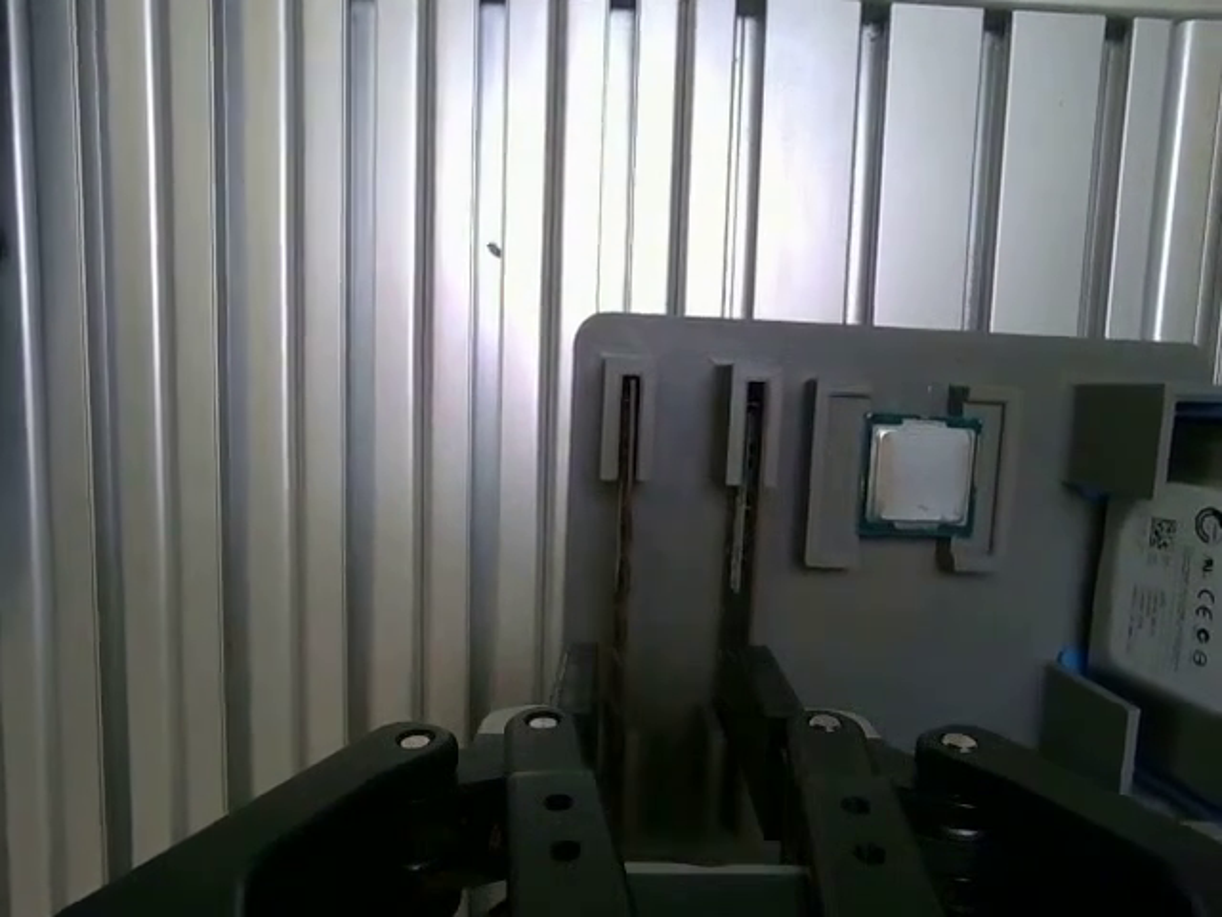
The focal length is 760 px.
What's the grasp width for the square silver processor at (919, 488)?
3.3cm
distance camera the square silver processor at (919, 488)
That's 22.9cm.
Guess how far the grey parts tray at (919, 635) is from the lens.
Roughly 24.6cm from the viewpoint.
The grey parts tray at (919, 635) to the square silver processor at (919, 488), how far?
Around 5.2cm, point to point.
